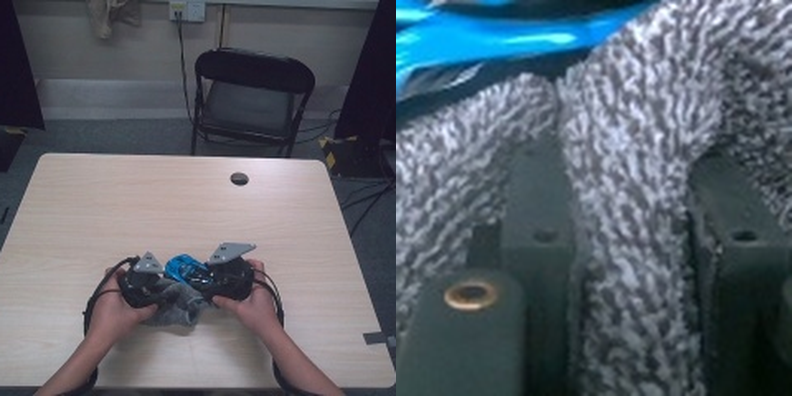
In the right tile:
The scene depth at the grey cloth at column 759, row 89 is 8.5 centimetres.
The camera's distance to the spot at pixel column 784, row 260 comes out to 6.8 centimetres.
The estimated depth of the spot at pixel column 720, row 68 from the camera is 8.4 centimetres.
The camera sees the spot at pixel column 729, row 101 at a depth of 8.7 centimetres.
